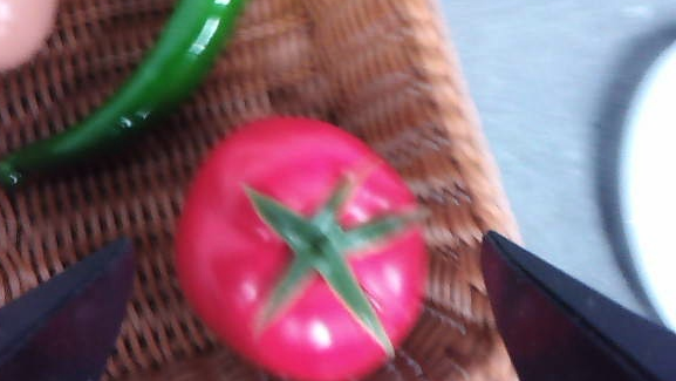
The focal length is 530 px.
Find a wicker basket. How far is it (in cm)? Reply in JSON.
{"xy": [341, 43], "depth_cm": 21.8}
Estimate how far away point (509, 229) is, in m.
0.179
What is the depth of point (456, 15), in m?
0.262
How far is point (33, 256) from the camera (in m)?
0.202
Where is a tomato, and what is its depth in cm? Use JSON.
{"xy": [318, 311], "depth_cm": 15.0}
